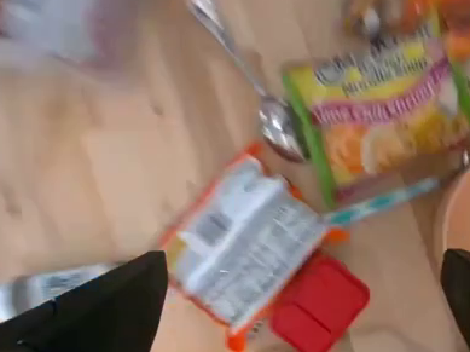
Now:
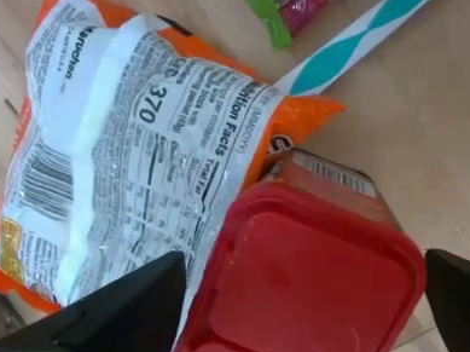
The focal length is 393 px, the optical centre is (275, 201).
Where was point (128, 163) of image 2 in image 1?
[260, 232]
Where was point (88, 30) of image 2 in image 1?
[257, 175]
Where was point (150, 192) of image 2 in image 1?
[262, 247]
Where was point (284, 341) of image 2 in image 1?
[315, 315]
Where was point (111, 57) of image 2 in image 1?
[266, 188]
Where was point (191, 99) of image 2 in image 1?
[295, 216]
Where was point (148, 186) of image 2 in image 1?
[262, 244]
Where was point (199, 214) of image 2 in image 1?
[282, 262]
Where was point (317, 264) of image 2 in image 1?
[335, 289]
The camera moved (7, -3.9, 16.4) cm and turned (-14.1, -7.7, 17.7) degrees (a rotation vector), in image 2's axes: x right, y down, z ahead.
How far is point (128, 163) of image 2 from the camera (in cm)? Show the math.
Match in image 1: (260, 232)
Lens distortion: small
With the camera's turn undone = (260, 232) rotated by (14.1, 7.7, -17.7) degrees = (308, 131)
Disparity in x = 308 − 128 = 180 px
Pixels from centre = 308 − 275 = 33 px
Depth = (focal length × move right − pixels from centre × move ahead) ÷ disparity = (393 × 7 − 33 × 16.4) ÷ 180 = (2751 − 541.2) ÷ 180 = 2209.8 ÷ 180 = 12.3 cm
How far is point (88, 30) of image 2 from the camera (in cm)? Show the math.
Match in image 1: (257, 175)
Lens distortion: small
With the camera's turn undone = (257, 175) rotated by (14.1, 7.7, -17.7) degrees = (287, 74)
Disparity in x = 287 − 88 = 199 px
Pixels from centre = 287 − 275 = 12 px
Depth = (focal length × move right − pixels from centre × move ahead) ÷ disparity = (393 × 7 − 12 × 16.4) ÷ 199 = (2751 − 196.8) ÷ 199 = 2554.2 ÷ 199 = 12.8 cm
